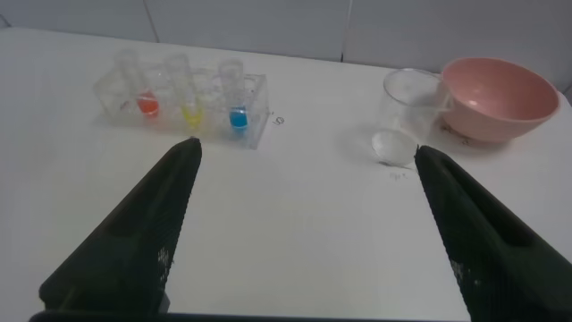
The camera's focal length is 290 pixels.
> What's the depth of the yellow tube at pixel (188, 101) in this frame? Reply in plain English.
15.8 inches or so.
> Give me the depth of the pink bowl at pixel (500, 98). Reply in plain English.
It's 17.6 inches away.
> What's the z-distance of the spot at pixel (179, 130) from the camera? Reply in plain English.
Somewhere near 17.8 inches.
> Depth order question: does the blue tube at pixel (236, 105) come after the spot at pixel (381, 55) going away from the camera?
No
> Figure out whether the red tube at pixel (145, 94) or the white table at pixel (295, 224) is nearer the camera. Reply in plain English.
The white table is in front.
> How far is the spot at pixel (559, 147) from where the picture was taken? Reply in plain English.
Its depth is about 16.6 inches.
